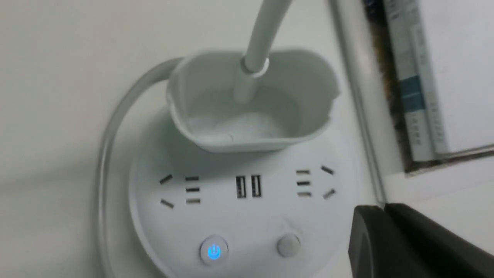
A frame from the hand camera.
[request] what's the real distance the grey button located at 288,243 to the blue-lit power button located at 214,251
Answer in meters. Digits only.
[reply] 0.042
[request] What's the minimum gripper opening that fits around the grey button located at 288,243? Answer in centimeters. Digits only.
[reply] 1.3
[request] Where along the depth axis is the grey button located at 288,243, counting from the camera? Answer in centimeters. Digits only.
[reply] 19.9
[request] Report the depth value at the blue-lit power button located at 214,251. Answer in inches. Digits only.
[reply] 7.7
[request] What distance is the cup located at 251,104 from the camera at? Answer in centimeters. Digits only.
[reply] 19.7
